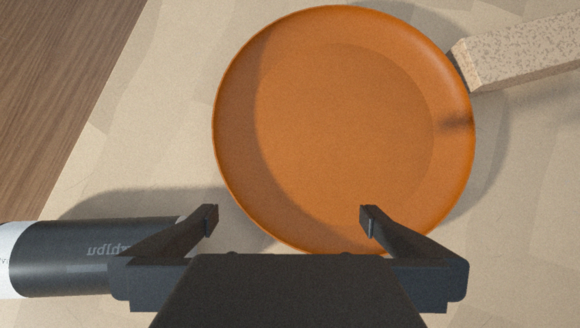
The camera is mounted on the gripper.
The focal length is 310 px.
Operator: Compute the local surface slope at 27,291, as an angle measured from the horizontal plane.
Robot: Approx. 48 degrees.
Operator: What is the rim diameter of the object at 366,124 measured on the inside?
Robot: Approx. 0.212 m.
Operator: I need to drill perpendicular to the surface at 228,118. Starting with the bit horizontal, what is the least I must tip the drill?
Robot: Approx. 60 degrees.
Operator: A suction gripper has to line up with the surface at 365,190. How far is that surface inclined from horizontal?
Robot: Approx. 0 degrees.
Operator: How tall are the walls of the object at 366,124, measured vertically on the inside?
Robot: Approx. 0.019 m.
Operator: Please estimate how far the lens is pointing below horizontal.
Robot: Approx. 80 degrees.
